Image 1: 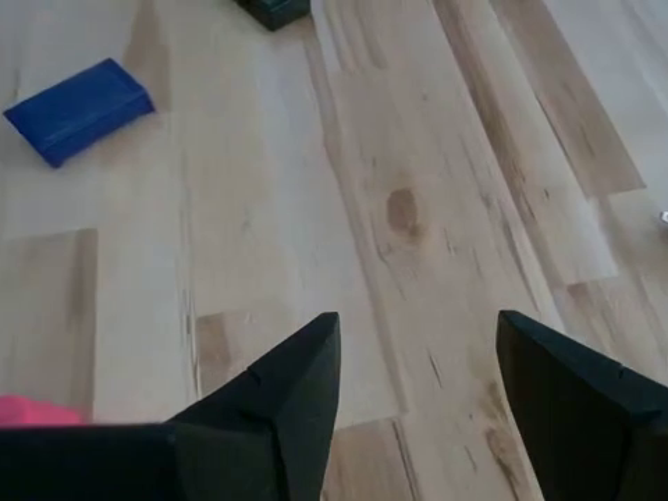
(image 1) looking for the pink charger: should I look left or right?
left
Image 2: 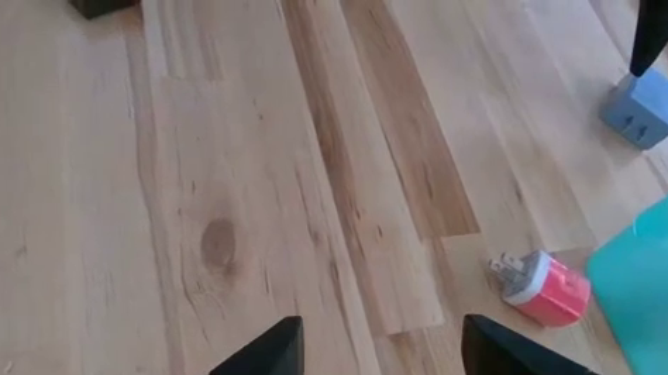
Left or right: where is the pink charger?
right
